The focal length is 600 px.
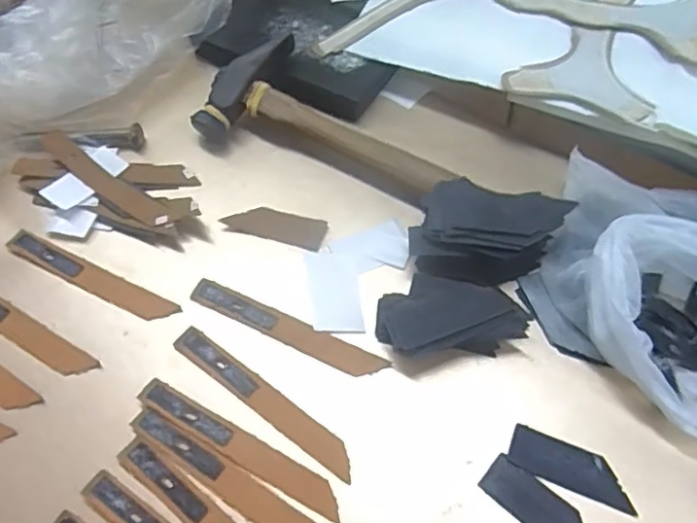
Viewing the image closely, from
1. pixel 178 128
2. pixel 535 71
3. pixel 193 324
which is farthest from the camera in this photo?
pixel 178 128

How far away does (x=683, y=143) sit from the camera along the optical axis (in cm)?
36.7

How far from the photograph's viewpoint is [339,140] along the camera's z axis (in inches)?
16.35

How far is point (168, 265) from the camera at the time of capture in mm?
385

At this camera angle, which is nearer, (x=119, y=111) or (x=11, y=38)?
(x=11, y=38)

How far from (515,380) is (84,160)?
0.319 metres

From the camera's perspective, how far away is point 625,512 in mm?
301

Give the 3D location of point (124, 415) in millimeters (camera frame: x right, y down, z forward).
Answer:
(-123, 85, 331)

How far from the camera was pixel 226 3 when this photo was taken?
0.465 meters

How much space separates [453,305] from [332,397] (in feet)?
0.277

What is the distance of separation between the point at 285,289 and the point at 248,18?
0.245m

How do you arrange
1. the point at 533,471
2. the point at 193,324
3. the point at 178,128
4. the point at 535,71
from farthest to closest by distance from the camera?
the point at 178,128 → the point at 535,71 → the point at 193,324 → the point at 533,471

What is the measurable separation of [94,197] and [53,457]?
0.551 ft

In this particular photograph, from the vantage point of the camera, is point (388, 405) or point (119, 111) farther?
point (119, 111)

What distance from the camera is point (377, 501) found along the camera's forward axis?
0.307 m

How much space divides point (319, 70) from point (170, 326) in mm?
217

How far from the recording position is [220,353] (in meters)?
0.351

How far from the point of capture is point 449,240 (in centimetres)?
35.5

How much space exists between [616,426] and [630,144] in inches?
7.04

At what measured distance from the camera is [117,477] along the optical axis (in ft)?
1.031

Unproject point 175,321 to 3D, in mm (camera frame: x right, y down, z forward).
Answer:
(-105, 36, 363)

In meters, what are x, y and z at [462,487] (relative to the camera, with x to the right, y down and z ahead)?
(0.059, 0.117, 0.310)
